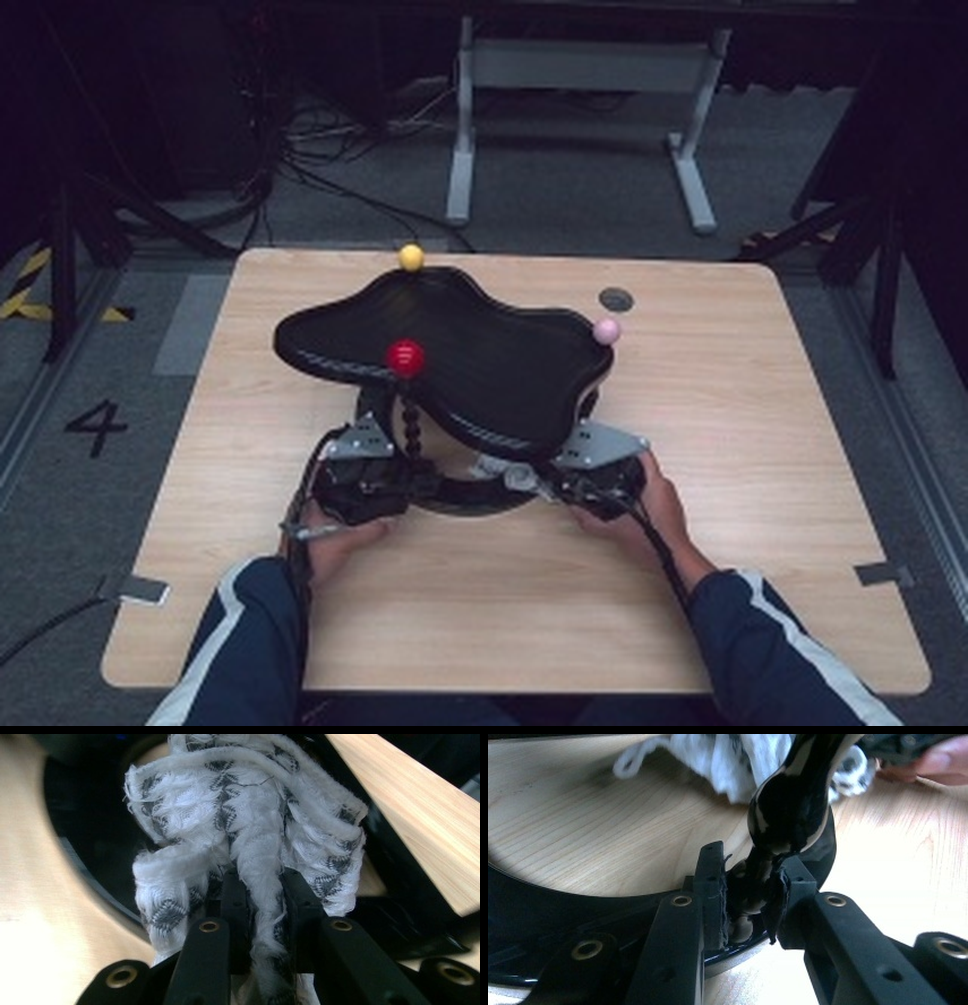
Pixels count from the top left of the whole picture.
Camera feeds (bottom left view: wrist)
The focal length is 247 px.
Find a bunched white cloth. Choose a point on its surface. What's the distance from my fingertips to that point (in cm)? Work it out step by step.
Where the fingertips would meet: at (258, 883), depth ≈ 11.2 cm
Bunched white cloth: at (243, 829), depth ≈ 9.3 cm
Forward = object depth - fingertip depth = 9.3 - 11.2 = -1.9 cm
Right of the fingertips ≈ -0.7 cm
Down from the fingertips ≈ -2.2 cm
Distance = √(forward² + right² + down²) = √((-1.9)² + (-0.7)² + (-2.2)²) = 3.0 cm
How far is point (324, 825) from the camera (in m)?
0.099
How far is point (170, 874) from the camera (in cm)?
8.1
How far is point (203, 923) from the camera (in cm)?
6.9
